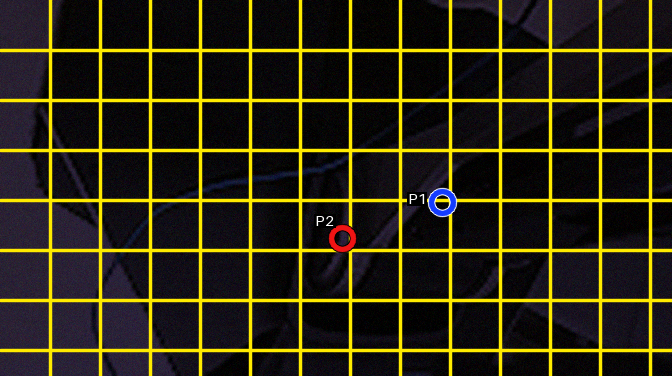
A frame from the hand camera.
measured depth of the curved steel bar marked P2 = 296 mm
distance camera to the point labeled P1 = 240 mm
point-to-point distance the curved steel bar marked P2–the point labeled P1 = 92 mm
